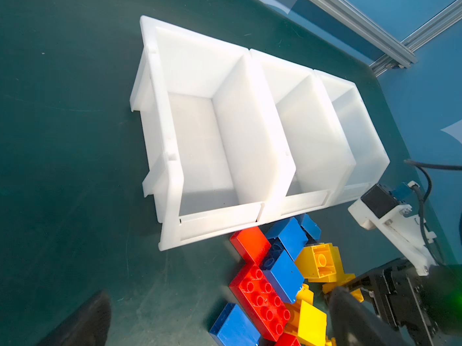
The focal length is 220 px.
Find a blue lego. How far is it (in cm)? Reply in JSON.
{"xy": [281, 271], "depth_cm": 22.7}
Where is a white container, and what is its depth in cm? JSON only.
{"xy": [316, 138], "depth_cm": 30.5}
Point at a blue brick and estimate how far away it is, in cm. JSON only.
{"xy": [285, 233], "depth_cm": 24.9}
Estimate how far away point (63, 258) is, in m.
0.17
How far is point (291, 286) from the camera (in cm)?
22.7
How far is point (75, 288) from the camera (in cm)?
16.4
